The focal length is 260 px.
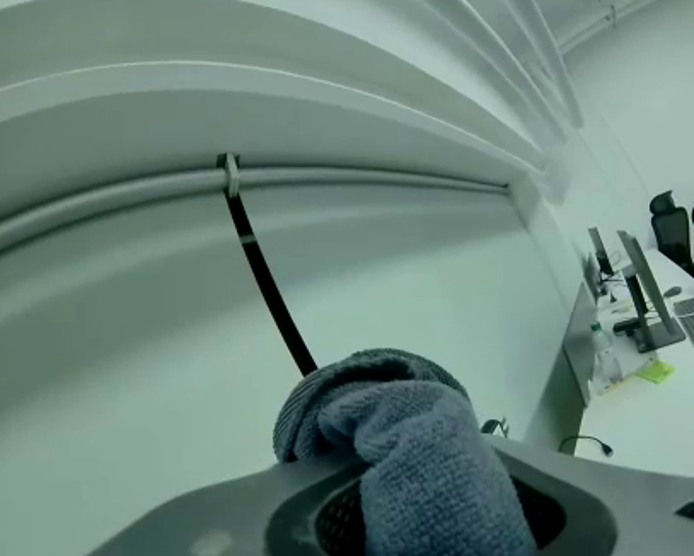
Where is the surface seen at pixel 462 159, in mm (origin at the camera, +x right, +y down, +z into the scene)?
(477, -538, 1013)

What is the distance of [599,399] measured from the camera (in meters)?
0.476

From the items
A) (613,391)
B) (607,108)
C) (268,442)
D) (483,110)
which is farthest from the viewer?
(607,108)

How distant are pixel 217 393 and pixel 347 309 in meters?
0.312

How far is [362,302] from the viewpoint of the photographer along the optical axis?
0.621m

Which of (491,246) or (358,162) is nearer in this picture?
(358,162)

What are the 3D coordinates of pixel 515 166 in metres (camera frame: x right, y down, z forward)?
(0.964, -0.716, 1.282)

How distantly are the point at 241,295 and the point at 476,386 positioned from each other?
2.198ft

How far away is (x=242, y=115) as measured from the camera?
0.495 m

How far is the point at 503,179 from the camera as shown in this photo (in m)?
1.429

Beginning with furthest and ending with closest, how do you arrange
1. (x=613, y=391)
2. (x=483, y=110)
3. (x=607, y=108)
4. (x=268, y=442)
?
(x=607, y=108) > (x=483, y=110) > (x=613, y=391) > (x=268, y=442)

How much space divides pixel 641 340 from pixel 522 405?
1.803ft

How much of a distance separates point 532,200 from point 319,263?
1.616 m

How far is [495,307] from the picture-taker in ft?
2.916

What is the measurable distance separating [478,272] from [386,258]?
0.459 metres

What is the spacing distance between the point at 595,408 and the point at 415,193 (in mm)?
976

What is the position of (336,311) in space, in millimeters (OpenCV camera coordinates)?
(-24, 73, 582)

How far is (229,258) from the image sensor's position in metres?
0.530

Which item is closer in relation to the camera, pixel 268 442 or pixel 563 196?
pixel 268 442

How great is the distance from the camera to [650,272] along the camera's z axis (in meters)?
0.413

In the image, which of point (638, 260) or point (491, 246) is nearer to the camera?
point (638, 260)

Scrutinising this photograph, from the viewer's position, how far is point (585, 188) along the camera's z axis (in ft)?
5.344

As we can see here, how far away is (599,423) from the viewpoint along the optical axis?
40.2cm
